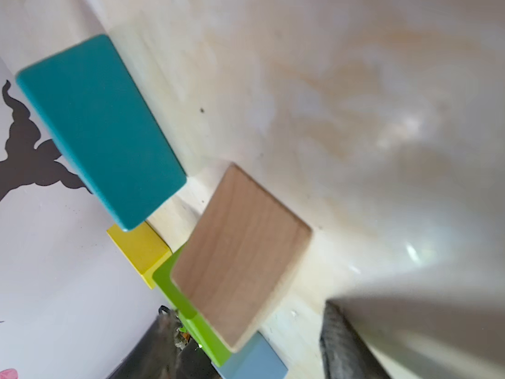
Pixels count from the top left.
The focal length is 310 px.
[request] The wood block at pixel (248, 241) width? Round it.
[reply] I'd put it at 3 cm.
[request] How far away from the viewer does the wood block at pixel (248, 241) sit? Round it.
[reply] Depth: 9 cm.
